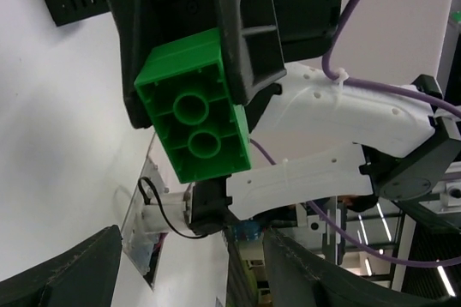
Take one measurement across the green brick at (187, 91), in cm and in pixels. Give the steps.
True size ≈ 5.8 cm
Opposite edges: (171, 42), (215, 175)
Size in the image = sqrt((215 - 171)^2 + (175 - 42)^2) = 140 px
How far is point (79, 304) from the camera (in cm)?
10.2
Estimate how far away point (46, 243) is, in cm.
35.3
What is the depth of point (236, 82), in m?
0.114
